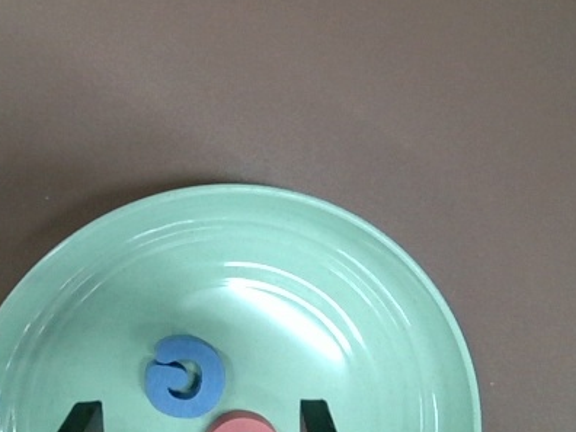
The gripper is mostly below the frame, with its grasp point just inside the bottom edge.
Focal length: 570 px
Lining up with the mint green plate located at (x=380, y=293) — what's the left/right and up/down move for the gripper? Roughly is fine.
Adjust 7 centimeters to the right and 3 centimeters up.
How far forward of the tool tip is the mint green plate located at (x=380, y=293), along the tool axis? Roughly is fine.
About 6 centimeters, forward only.
